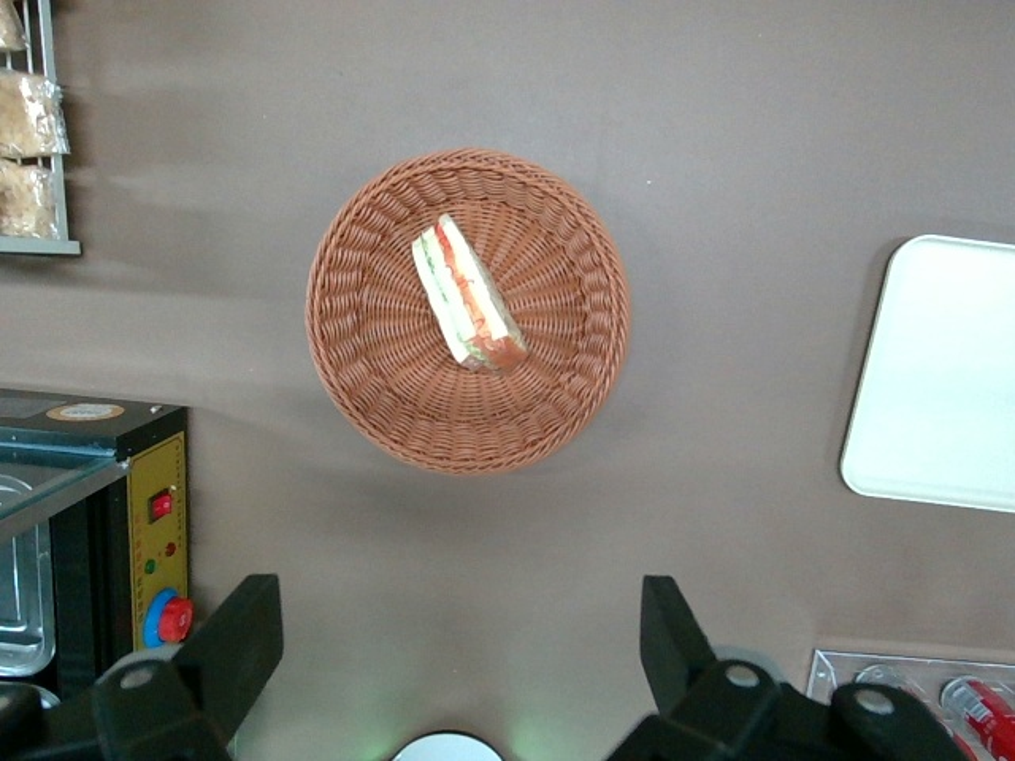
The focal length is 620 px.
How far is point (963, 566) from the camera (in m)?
0.66
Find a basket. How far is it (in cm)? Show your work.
Position in the image: (383, 389)
Edges: (447, 153), (487, 471)
Apparent size = √((487 - 447)² + (471 - 153)²) = 321 px
Real size ≈ 28.8 cm
Distance = focal length × real size / apparent size = 620 × 28.8 / 321 = 55.6 cm
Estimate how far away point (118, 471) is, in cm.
52.0
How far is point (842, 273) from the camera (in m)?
0.60
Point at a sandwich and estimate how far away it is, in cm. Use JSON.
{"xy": [465, 298], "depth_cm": 50.4}
